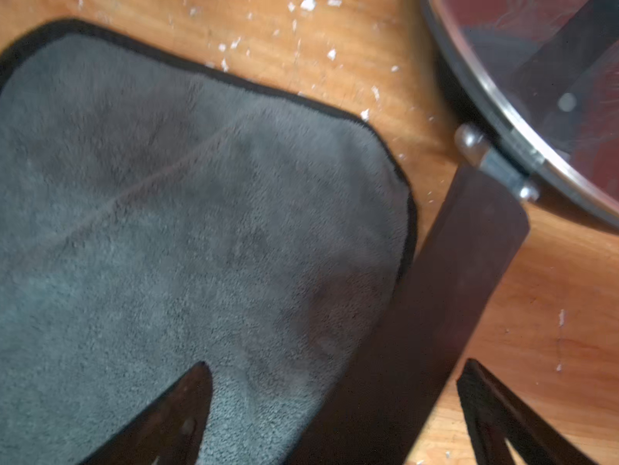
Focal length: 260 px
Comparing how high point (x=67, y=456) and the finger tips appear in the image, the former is lower.
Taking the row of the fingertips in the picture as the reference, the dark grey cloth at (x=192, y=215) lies above it.
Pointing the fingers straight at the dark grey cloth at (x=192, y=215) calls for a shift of 4 in to the left and 1 in up.
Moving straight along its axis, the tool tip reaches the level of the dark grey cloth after 3 in.
